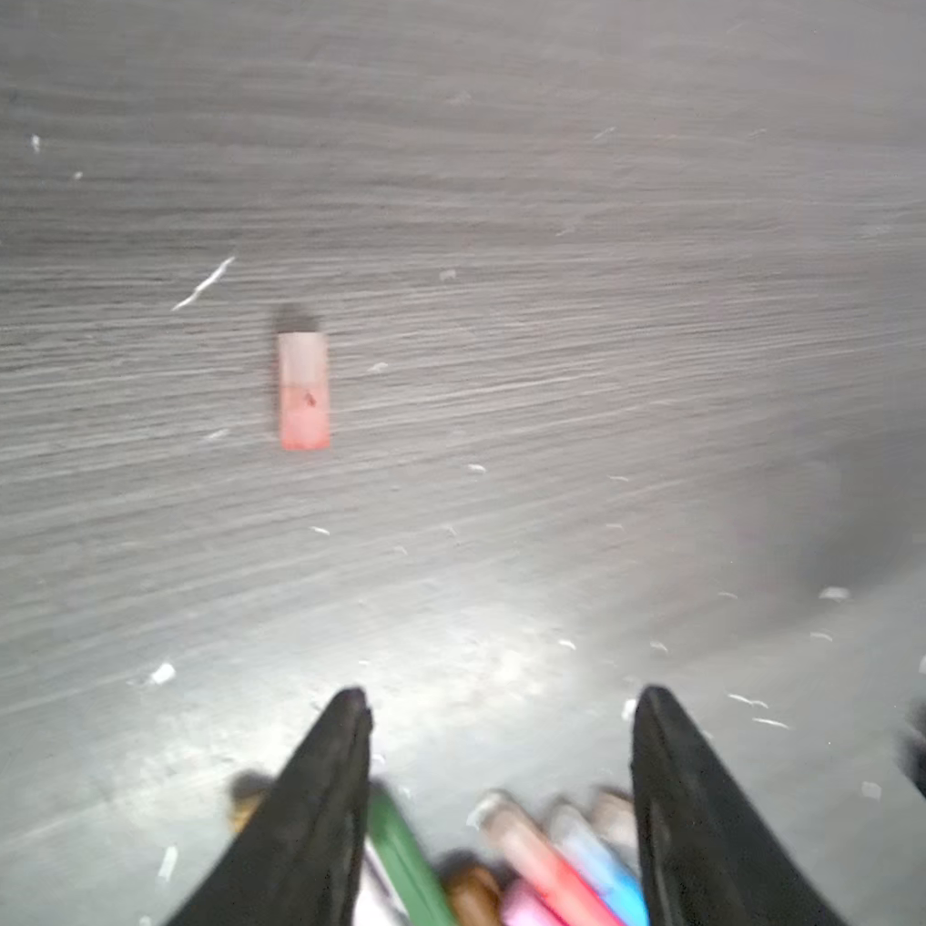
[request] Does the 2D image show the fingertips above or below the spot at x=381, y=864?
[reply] The fingertips appear above the spot at x=381, y=864 in the 2D image.
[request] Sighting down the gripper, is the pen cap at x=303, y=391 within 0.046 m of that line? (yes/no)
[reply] No
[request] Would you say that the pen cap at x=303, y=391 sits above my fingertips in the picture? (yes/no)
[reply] Yes.
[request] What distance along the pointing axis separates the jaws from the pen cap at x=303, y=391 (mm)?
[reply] The gripper's remaining advance to be level with the pen cap at x=303, y=391 is 117 mm.
